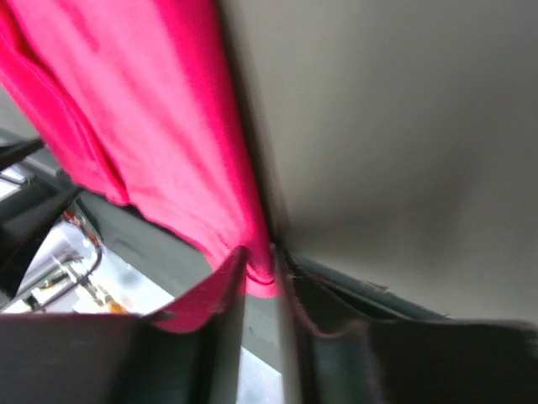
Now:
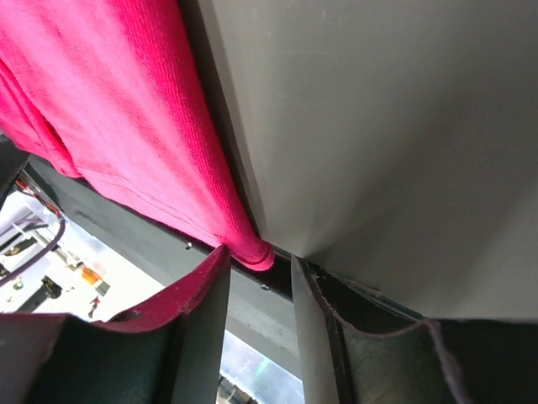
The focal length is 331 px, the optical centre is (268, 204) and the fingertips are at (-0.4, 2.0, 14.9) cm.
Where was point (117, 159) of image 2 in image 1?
[164, 183]
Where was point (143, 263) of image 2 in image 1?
[173, 287]
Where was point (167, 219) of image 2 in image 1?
[202, 237]
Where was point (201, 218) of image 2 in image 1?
[231, 232]
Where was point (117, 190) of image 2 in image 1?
[161, 211]
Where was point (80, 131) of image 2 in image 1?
[135, 161]
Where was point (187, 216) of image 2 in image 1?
[219, 232]
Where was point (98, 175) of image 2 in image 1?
[146, 198]
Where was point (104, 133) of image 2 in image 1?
[157, 161]
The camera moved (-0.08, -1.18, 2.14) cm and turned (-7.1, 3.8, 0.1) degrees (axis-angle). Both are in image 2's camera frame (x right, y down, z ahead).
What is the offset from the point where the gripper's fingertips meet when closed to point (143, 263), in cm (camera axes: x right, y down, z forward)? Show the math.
Match in image 1: (173, 287)
Lens distortion: small
Without the rotation = (173, 287) rotated by (7.1, -3.8, -0.1) degrees = (151, 246)
Shift in y = 246 - 263 = -17 px
Pixels from centre = 246 - 204 = 42 px
Depth = (focal length · move down - pixels from centre · move ahead) / shift = (331 · (-1.18) - 42 · 2.14) / (-17) = (-390.58 - 89.88) / (-17) = -480.46 / (-17) = 28.3 cm
Right of the camera = (x - centre x) · depth / focal length = (143 - 268) · 28.3 / 331 = -10.7 cm
Down from the camera = (y - centre y) · depth / focal length = (263 - 204) · 28.3 / 331 = 5.0 cm
Offset = (right, down, depth) - fingertips = (-10.7, 5.0, 28.3) - (-0.4, 2.0, 14.9) = (-10.3, 3.0, 13.4) cm
Between the fingers? no
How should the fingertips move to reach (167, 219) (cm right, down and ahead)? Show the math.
Match in image 1: (202, 237)
Lens distortion: small
Without the rotation = (202, 237) rotated by (7.1, -3.8, -0.1) degrees = (179, 196)
Shift in y = 196 - 219 = -23 px
Pixels from centre = 196 - 204 = -8 px
Depth = (focal length · move down - pixels from centre · move ahead) / shift = (331 · (-1.18) - (-8) · 2.14) / (-23) = (-390.58 - (-17.12)) / (-23) = -373.46 / (-23) = 16.2 cm
Right of the camera = (x - centre x) · depth / focal length = (167 - 268) · 16.2 / 331 = -4.9 cm
Down from the camera = (y - centre y) · depth / focal length = (219 - 204) · 16.2 / 331 = 0.7 cm
Offset = (right, down, depth) - fingertips = (-4.9, 0.7, 16.2) - (-0.4, 2.0, 14.9) = (-4.5, -1.3, 1.3) cm
Between the fingers? no
